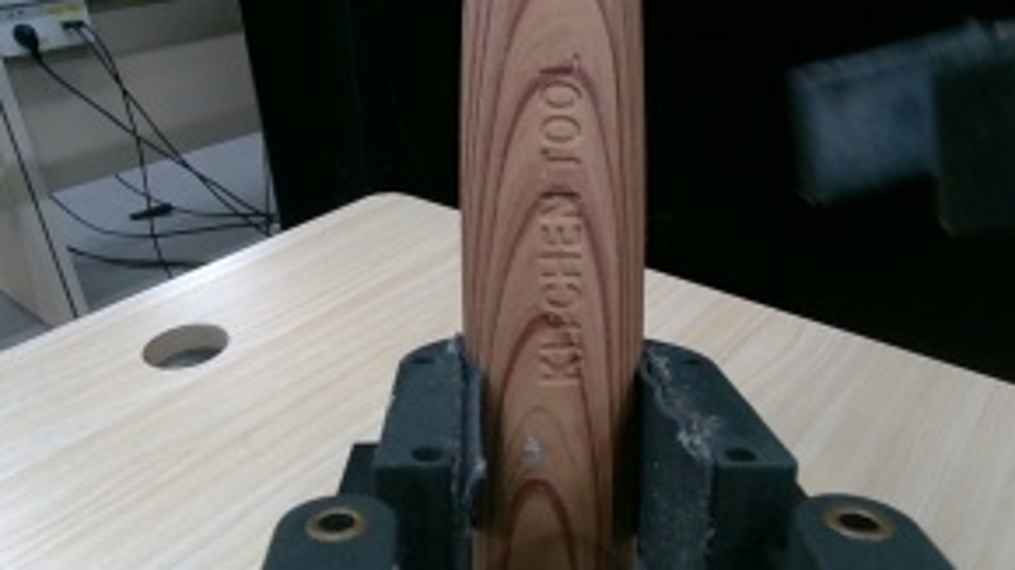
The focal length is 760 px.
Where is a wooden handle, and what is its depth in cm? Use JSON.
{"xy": [554, 50], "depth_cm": 8.0}
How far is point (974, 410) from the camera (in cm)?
39.2
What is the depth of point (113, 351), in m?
0.44
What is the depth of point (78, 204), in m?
2.17
